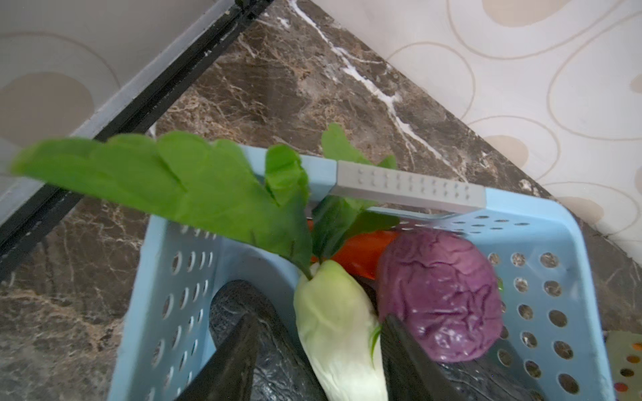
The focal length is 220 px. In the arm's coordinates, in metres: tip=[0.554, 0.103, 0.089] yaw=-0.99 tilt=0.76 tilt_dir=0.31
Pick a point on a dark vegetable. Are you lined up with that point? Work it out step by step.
Dark vegetable: at (274, 333)
Going straight down, the gripper lands at: (307, 321)
Gap right in the picture ≈ -0.013 m
Gap up in the picture ≈ -0.009 m
Picture right, in the arm's axes = (cos(yaw), sin(yaw)) = (cos(-0.99), sin(-0.99)) = (0.549, -0.836)
Picture up, in the arm's axes = (-sin(yaw), cos(yaw)) = (0.836, 0.549)
Move = gap right × picture right + gap up × picture up = -0.013 × (0.549, -0.836) + (-0.009) × (0.836, 0.549) = (-0.015, 0.006) m
Goal = tip + move = (0.554, 0.103) + (-0.015, 0.006) = (0.539, 0.109) m
Length of the move = √((-0.015)² + 0.006²) = 0.016 m
Lined up (within 0.02 m)? 0.016 < 0.02, so yes
